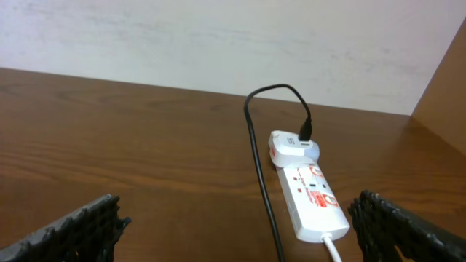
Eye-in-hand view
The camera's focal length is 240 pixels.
depth of the white adaptor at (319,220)
Answer:
27.3 centimetres
Up or down in my own frame, to aim at the white adaptor?
Answer:
down
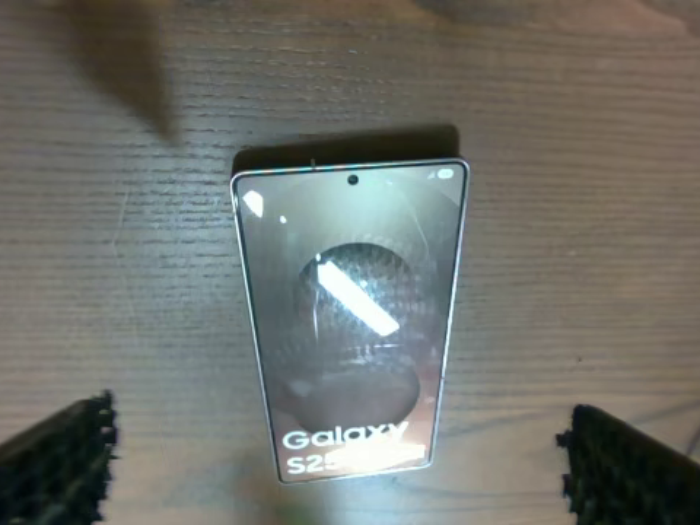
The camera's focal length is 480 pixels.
depth of the phone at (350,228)
Answer:
16.1 centimetres
Up or down in my own frame, to aim at the phone?
Answer:
up
